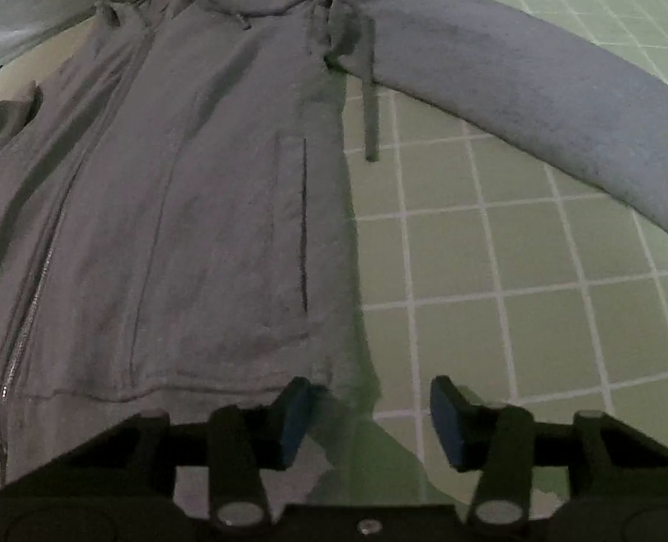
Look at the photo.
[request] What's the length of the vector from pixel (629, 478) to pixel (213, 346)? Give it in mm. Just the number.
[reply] 169
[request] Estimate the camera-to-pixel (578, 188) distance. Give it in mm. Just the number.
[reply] 194
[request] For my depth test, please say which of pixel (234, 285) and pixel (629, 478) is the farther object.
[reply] pixel (234, 285)
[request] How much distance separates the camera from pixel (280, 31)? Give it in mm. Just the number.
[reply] 314
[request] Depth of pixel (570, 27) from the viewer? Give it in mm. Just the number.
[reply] 260
